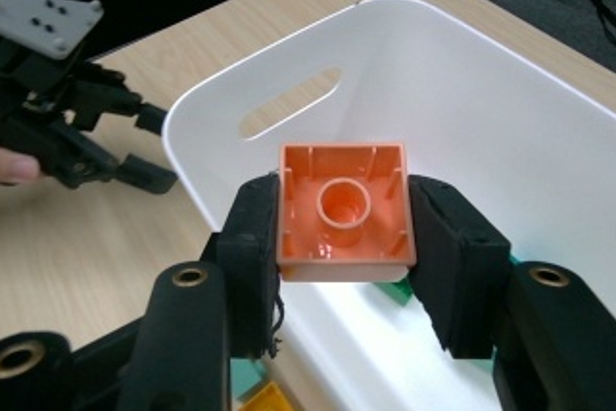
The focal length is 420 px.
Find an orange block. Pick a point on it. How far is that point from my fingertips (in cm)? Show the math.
Where the fingertips would meet: pixel (339, 204), depth ~ 11.2 cm
Orange block: pixel (344, 237), depth ~ 9.5 cm
Ahead = object depth - fingertip depth = 9.5 - 11.2 = -1.7 cm
Right of the fingertips ~ 0.0 cm
Down from the fingertips ~ 0.6 cm
Straight-line distance = sqrt(ahead**2 + right**2 + down**2) = sqrt((-1.7)**2 + 0.0**2 + 0.6**2) = 1.8 cm
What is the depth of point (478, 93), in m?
0.256
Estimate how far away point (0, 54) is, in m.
0.246
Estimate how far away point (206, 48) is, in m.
0.465
